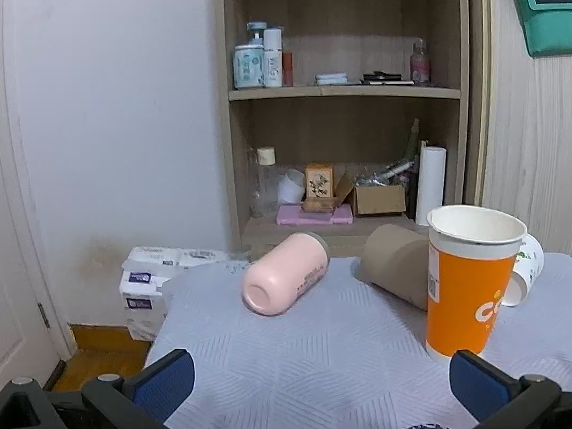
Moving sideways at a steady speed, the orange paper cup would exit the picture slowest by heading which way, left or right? left
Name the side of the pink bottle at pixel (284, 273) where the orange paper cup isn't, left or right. left
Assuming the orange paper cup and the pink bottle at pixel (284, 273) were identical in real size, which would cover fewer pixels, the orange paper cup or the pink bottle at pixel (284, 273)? the pink bottle
